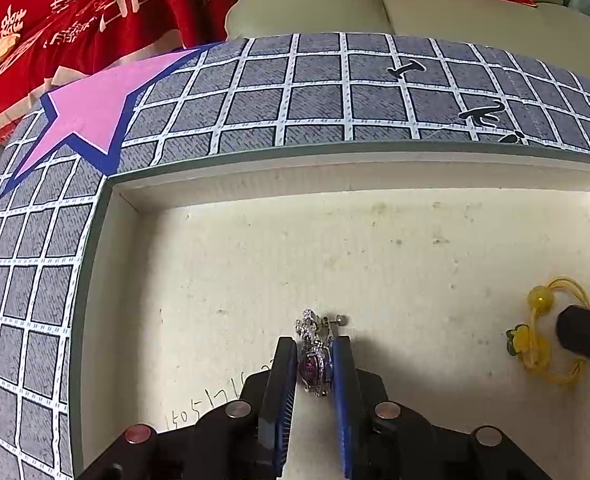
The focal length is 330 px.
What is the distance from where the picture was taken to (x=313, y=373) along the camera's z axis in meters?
0.118

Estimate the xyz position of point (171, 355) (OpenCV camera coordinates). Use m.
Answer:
(-0.056, 0.051, 0.133)

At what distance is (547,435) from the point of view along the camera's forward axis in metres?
0.095

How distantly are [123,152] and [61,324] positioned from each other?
119 mm

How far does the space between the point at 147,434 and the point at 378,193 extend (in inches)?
5.53

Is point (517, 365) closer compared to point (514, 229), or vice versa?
point (517, 365)

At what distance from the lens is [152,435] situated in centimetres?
6.4

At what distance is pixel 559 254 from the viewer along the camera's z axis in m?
0.134

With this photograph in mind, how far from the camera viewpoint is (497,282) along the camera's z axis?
13.2 centimetres

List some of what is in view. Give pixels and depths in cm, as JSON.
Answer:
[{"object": "shallow cream tray", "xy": [366, 176], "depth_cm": 15.0}, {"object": "silver purple-stoned earring", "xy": [316, 357], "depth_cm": 12.0}]

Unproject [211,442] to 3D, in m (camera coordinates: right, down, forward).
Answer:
(-0.020, 0.046, 0.063)

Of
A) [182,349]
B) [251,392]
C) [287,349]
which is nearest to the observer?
[251,392]

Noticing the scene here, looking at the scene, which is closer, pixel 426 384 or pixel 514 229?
pixel 426 384

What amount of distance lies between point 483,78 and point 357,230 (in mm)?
173

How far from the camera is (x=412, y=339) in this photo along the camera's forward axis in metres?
0.125

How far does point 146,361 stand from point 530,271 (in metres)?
0.191

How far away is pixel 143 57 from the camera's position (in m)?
0.573

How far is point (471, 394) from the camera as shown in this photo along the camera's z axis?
11.1 centimetres
